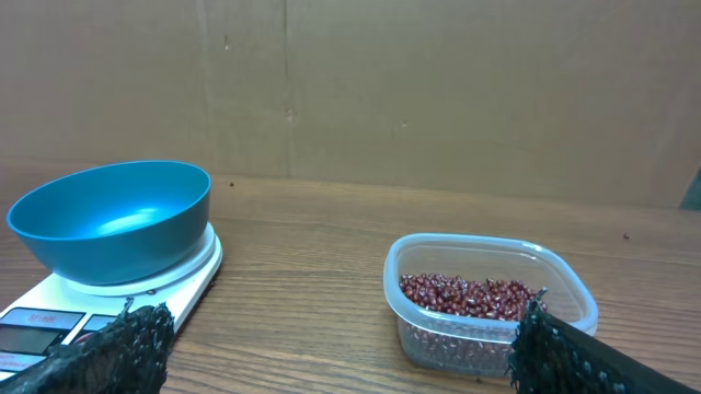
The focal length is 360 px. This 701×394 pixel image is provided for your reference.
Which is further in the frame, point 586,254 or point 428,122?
point 428,122

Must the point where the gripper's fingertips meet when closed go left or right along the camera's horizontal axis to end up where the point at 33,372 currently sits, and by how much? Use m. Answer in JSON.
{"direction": "left", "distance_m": 0.052}

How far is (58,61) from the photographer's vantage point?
0.604 m

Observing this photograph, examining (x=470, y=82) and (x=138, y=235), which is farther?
(x=470, y=82)

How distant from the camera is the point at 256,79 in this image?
57.6cm

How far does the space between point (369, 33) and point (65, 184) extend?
43.0 centimetres

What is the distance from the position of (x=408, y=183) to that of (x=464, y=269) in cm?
28.8

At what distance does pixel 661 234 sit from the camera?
504 millimetres

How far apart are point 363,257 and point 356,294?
68mm

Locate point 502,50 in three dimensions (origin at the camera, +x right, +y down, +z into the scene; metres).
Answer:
(0.225, -0.210, 0.515)

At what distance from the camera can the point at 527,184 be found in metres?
0.597

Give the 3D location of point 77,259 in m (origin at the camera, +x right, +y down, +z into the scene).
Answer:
(-0.216, 0.052, 0.282)

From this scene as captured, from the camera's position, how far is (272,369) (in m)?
0.290

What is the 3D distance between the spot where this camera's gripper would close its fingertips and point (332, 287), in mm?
295

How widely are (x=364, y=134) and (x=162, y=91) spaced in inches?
13.83

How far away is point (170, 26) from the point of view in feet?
1.827

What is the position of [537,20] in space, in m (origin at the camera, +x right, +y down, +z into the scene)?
(0.265, -0.245, 0.494)

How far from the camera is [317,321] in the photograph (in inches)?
13.30

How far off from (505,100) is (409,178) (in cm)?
19.4

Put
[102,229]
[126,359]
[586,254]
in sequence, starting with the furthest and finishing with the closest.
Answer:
[586,254] > [102,229] > [126,359]

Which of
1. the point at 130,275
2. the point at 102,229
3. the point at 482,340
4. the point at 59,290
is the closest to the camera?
the point at 482,340

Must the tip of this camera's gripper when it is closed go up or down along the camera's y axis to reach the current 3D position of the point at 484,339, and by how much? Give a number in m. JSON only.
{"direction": "down", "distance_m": 0.064}

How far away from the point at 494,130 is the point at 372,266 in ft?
1.029

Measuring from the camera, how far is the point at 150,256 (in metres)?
0.309

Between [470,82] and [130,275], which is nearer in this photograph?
[130,275]

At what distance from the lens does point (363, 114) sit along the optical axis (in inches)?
22.82

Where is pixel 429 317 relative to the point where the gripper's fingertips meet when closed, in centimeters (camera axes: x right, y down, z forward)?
(5.8, 5.2, 15.5)
